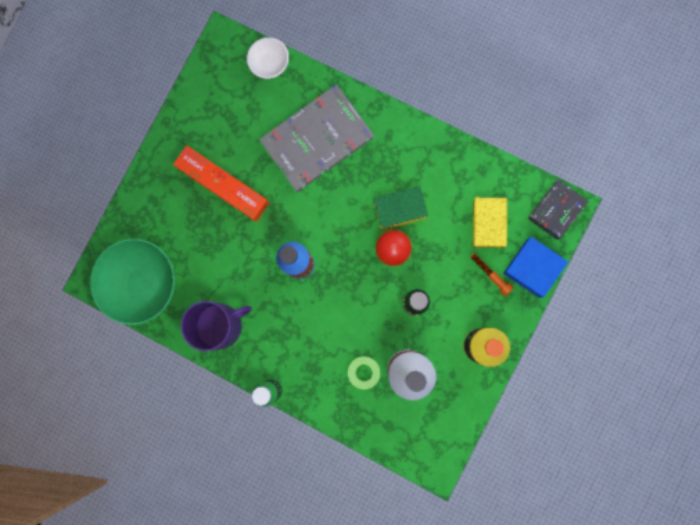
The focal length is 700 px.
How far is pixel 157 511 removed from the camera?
2.13 meters

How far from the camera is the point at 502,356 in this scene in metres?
1.21

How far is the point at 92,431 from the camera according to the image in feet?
7.08

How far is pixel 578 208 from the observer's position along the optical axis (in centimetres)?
132.5

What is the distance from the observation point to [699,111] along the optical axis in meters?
2.19

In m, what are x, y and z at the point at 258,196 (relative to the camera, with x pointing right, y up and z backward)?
(-0.175, 0.127, -1.340)

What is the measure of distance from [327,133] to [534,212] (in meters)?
0.42

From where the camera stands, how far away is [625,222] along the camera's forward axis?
2.16m

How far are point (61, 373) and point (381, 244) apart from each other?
1359 mm

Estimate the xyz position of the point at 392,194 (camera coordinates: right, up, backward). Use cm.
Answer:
(8.1, 12.8, -133.5)

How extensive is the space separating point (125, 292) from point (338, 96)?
1.863 feet

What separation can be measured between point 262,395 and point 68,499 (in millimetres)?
992

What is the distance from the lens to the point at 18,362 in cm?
218.8

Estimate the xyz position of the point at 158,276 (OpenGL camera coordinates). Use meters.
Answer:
(-0.375, -0.027, -1.366)

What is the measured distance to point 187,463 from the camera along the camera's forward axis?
214.0 centimetres

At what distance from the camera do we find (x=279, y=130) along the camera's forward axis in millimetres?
1372

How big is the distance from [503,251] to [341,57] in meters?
1.14
